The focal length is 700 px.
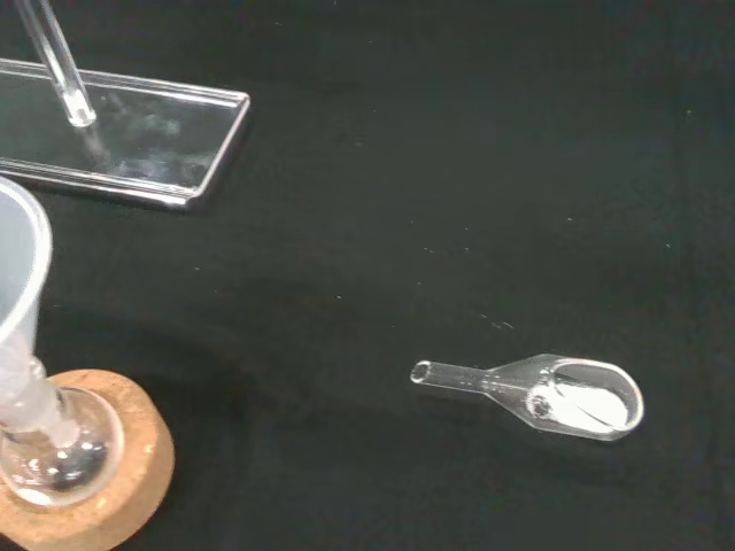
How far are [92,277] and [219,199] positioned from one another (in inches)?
3.39

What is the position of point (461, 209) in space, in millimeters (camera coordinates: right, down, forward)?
(54, -40, 418)

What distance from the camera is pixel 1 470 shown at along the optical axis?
0.949ft

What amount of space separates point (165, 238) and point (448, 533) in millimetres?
229

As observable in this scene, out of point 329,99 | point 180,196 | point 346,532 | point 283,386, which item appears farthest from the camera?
point 329,99

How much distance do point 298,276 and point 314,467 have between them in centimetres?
11.2

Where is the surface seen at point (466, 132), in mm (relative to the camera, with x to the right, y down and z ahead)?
(62, -94, 456)

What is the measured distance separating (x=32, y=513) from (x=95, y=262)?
0.15 m

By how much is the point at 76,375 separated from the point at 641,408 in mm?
261

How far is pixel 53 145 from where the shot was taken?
1.488ft

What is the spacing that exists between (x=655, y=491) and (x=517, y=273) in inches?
5.13

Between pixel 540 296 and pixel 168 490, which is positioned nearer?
pixel 168 490

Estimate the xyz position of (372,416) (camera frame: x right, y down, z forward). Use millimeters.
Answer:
(1, 68, 341)

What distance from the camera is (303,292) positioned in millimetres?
386

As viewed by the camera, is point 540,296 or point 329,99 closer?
point 540,296

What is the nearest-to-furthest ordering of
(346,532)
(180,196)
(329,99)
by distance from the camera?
(346,532) → (180,196) → (329,99)

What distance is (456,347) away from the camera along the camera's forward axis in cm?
36.2

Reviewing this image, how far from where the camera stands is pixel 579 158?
0.44 m

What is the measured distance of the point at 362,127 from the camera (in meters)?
0.46

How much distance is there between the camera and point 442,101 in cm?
47.4

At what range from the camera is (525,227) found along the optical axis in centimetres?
40.8

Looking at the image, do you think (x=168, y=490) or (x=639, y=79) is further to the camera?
(x=639, y=79)

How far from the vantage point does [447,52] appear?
0.51 metres
